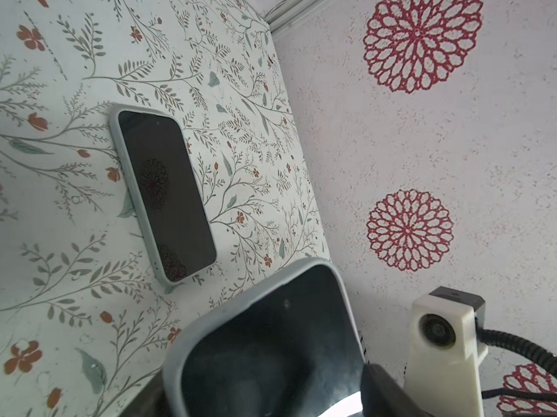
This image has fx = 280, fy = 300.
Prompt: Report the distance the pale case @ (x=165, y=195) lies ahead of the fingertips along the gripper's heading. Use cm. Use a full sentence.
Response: The fingertips would draw level with the pale case @ (x=165, y=195) after a forward move of 18.0 centimetres.

